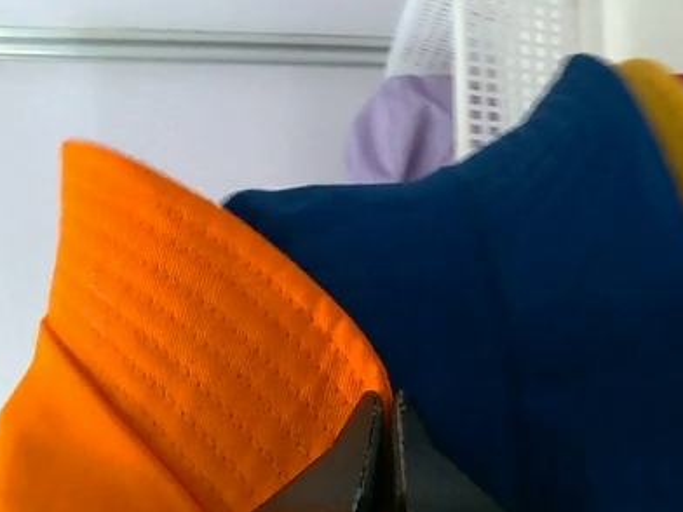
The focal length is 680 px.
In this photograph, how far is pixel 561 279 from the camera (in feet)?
0.48

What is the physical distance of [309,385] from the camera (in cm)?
15.2

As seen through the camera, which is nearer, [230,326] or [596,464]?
[596,464]

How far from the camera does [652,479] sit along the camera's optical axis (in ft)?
0.42

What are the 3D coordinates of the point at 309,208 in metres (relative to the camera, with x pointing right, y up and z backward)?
(-0.008, 0.012, -0.178)

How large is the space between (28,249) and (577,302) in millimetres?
810

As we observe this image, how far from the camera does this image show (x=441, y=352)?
14.8 cm

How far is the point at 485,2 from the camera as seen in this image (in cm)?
48.6

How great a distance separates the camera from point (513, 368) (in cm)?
14.3

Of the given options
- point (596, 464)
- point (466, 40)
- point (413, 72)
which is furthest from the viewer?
point (413, 72)

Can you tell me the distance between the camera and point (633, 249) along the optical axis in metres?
0.14

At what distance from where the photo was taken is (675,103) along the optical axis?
15.2 centimetres

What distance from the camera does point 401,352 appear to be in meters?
0.15

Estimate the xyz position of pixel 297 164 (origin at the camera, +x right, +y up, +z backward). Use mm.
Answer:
(-53, 112, -869)

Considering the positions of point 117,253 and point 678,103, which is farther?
point 117,253

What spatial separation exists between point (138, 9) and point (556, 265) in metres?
0.72

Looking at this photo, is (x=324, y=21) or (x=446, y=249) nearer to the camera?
(x=446, y=249)

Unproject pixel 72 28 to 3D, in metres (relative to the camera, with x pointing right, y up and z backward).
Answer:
(-0.301, 0.254, -0.817)

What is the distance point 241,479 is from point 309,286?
46mm

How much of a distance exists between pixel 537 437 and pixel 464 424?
15mm

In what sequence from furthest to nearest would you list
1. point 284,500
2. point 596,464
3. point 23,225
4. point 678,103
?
point 23,225, point 678,103, point 596,464, point 284,500

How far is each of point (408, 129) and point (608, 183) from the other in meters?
0.52

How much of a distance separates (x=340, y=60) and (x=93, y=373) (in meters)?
0.74
